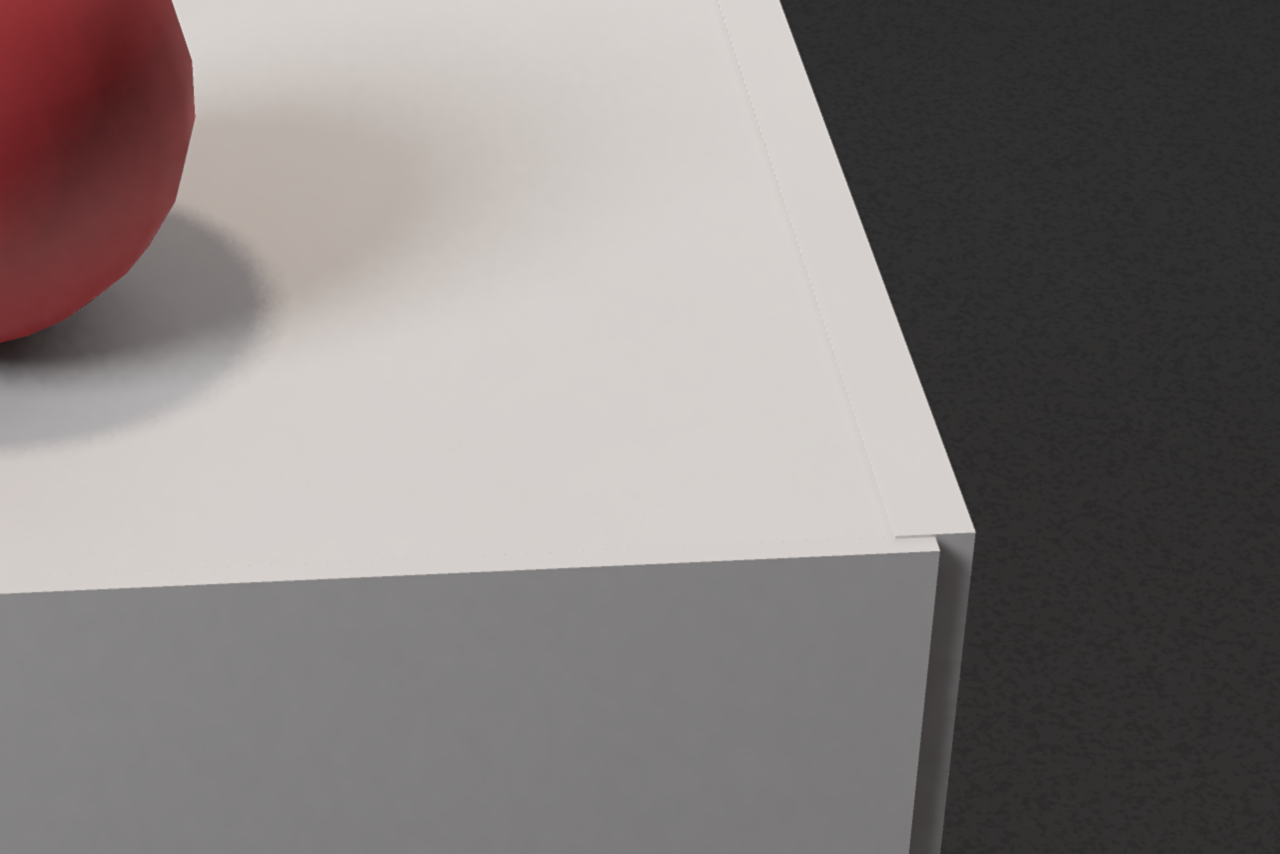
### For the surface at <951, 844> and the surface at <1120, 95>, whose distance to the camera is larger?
the surface at <1120, 95>

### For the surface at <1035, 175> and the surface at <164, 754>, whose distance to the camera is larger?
the surface at <1035, 175>

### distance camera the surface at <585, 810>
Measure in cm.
46.0 centimetres

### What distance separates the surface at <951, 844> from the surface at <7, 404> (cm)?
81.3 centimetres

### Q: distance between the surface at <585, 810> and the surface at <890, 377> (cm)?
8.3 centimetres

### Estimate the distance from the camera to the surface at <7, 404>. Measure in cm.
46.7 centimetres

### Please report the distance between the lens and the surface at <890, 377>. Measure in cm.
48.0 centimetres

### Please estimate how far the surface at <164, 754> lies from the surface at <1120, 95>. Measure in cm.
141.7 centimetres

